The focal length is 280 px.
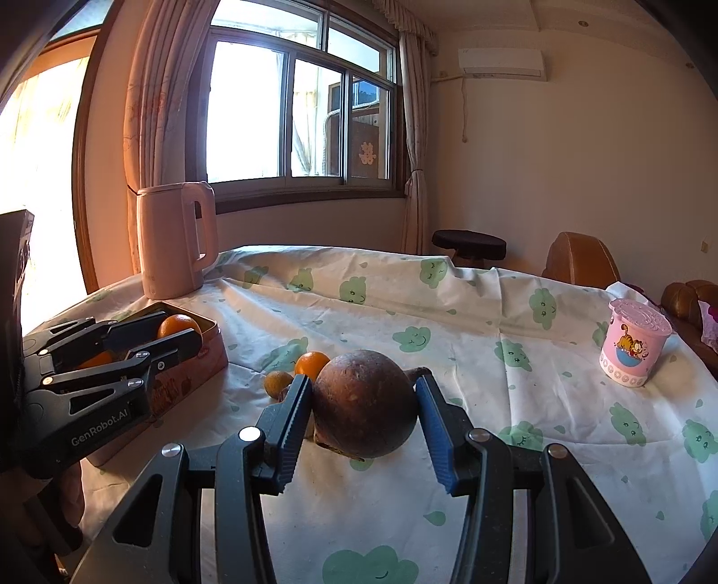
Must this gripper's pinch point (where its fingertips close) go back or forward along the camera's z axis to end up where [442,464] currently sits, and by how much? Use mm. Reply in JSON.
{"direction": "back", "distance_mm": 59}

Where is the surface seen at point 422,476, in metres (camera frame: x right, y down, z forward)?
(0.041, 0.114, 0.160)

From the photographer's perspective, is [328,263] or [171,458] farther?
[328,263]

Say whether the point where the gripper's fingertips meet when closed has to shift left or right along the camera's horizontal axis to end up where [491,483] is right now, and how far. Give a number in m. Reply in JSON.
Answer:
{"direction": "right", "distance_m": 0.031}

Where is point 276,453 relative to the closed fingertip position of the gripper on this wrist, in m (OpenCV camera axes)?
(-0.025, 0.004, -0.061)

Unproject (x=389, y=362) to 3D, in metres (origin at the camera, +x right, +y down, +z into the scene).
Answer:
(0.011, 0.022, 0.110)

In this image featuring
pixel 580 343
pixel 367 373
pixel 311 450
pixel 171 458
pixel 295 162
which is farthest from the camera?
pixel 295 162

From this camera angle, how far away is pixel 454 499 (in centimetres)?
14.0

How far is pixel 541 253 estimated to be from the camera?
1.958 meters

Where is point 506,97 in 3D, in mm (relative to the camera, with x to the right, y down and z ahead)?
(1250, -1836, 1605)

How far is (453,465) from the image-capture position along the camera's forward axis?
65 millimetres

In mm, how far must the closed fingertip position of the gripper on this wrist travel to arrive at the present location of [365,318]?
243

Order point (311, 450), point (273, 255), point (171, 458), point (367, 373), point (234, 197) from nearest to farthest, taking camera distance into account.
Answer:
point (171, 458), point (367, 373), point (311, 450), point (273, 255), point (234, 197)

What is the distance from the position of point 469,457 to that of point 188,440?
21.0 centimetres

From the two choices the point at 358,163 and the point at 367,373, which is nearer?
the point at 367,373

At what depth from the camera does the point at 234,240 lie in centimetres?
123.5

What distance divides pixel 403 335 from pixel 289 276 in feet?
0.748

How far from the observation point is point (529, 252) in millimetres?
2028

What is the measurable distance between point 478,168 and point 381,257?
222.4cm

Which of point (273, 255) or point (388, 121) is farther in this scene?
point (388, 121)

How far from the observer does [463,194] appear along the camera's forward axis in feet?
7.300

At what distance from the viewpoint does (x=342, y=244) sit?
1.841 m

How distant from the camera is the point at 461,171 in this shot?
2161 millimetres

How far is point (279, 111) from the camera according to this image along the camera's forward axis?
124.6cm

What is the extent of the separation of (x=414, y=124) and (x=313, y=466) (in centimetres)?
240.9

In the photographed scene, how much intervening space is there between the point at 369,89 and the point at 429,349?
2.313 metres

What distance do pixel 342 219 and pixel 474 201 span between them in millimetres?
1260
